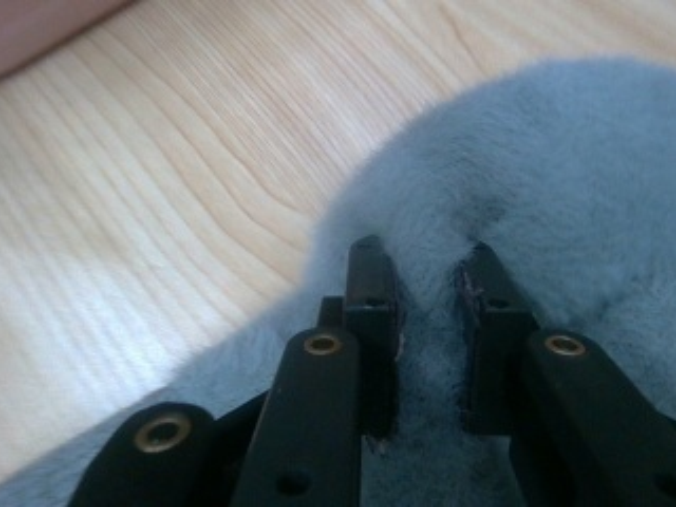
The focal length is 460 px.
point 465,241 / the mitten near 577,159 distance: 1.6 inches.
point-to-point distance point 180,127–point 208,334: 3.0 inches.
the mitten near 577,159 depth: 4.6 inches.
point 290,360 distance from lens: 2.7 inches.
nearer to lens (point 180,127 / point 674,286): Point 674,286.
